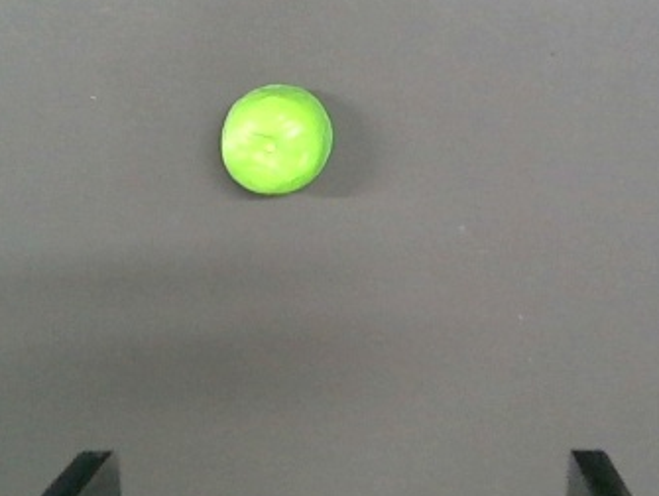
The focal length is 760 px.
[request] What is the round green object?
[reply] It looks like a green apple.
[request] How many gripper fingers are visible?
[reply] Two gripper fingers are visible at the bottom edge.
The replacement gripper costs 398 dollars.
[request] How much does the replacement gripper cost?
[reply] 398 dollars
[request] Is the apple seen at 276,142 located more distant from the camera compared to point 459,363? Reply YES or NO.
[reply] NO
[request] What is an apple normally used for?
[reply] It is normally eaten as a fruit.
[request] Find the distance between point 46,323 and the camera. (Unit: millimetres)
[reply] Approx. 621 mm
